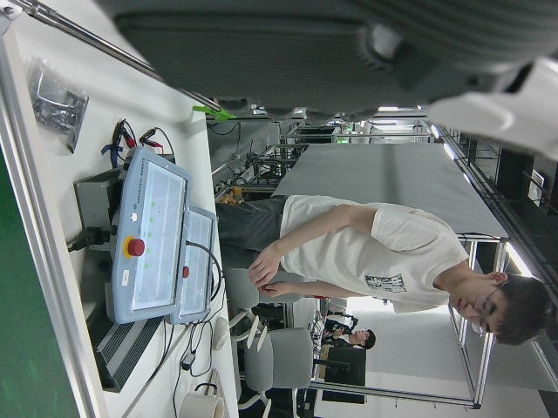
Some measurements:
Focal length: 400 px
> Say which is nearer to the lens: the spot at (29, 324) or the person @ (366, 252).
The spot at (29, 324)
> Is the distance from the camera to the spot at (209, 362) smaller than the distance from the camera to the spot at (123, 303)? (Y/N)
N
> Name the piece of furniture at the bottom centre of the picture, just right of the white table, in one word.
chair
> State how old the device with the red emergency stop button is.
I can't tell the device's age from the photo.
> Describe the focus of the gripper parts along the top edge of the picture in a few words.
blurry and out of focus
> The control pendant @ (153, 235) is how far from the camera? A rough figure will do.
29 inches
